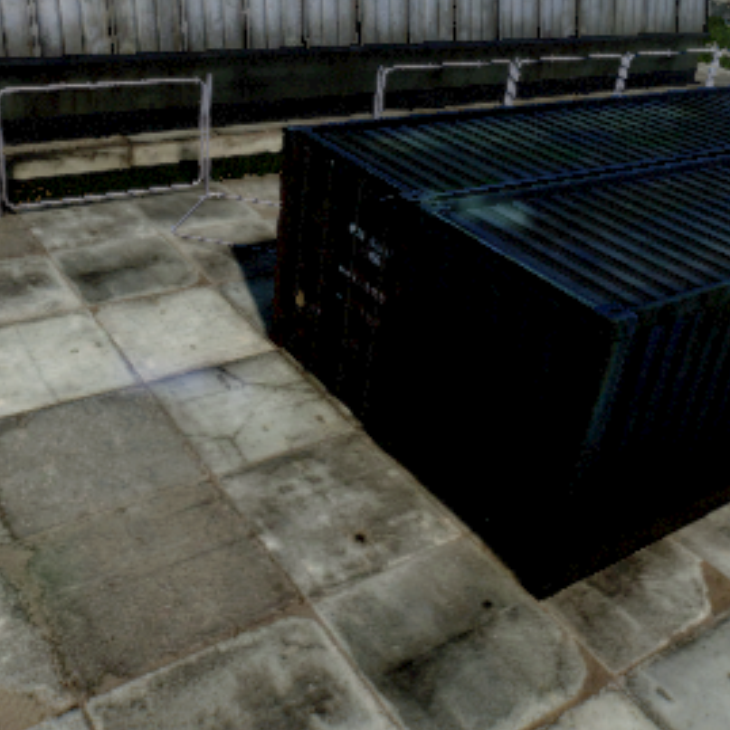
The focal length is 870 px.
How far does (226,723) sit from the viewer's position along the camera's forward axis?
700cm

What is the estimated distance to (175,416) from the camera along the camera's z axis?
10184 mm

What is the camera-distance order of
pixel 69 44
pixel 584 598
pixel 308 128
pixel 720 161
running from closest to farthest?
pixel 584 598 < pixel 308 128 < pixel 720 161 < pixel 69 44

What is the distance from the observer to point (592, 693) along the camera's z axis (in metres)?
7.62

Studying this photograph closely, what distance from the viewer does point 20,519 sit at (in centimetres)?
854

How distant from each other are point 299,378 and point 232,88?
9.49m

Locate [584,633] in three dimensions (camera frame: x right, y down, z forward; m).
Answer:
(1.98, 2.38, 8.16)

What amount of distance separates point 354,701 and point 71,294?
295 inches

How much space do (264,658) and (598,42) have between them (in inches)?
835

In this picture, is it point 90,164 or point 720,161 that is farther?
point 90,164

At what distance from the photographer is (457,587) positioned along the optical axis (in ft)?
27.7

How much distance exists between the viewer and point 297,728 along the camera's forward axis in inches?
277

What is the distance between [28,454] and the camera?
30.7 feet

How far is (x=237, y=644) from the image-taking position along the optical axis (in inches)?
300

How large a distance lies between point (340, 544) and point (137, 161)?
35.7 feet

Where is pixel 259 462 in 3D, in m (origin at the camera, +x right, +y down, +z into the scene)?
(-1.17, 1.03, 9.65)

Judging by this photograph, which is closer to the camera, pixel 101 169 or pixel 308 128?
pixel 308 128

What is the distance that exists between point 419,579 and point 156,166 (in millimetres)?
11767

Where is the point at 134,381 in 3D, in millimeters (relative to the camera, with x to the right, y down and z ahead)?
(-2844, 157, 10690)

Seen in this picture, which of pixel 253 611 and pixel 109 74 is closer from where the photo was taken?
pixel 253 611

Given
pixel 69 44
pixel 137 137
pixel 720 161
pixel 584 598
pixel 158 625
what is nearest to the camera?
pixel 158 625

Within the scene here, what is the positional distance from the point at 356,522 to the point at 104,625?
264 cm

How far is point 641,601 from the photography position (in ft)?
28.1
